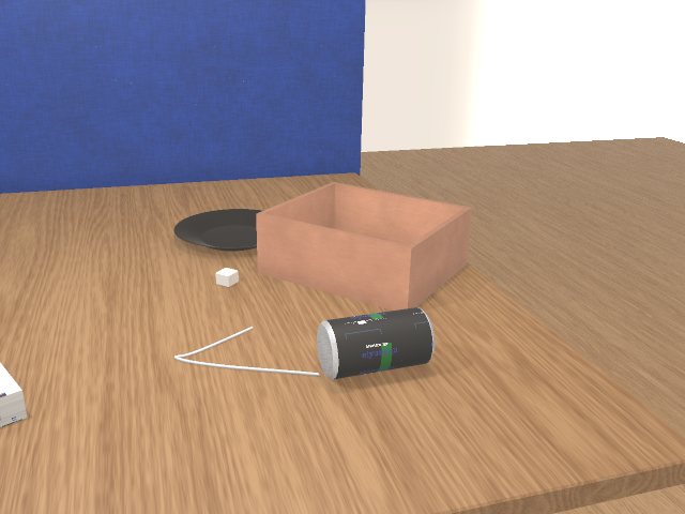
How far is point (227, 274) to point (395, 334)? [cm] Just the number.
32.7

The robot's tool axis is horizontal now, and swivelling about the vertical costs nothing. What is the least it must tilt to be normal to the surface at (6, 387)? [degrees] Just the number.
90

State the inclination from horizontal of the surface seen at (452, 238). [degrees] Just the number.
90

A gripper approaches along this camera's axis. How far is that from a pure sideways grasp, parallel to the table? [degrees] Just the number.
22

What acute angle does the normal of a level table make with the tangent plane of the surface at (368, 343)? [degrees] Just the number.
32

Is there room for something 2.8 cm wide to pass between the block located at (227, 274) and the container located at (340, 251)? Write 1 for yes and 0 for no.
1

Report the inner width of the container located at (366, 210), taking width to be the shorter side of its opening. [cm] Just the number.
19.8

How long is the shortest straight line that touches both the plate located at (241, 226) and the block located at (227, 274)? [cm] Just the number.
7.5

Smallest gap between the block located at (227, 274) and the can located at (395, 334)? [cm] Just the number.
24.4

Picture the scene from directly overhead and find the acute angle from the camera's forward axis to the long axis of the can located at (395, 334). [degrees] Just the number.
70

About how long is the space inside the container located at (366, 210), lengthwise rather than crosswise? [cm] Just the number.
23.7

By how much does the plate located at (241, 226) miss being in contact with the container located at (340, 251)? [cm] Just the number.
2.5

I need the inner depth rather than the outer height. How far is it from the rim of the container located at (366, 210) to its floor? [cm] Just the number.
8.7

